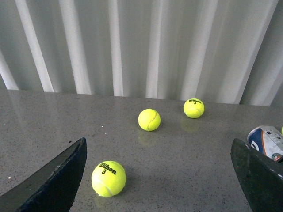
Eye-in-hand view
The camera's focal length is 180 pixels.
Confirm or deny: the Wilson ball at pixel [108, 177] is wider than 11 cm. (yes/no)
Answer: No
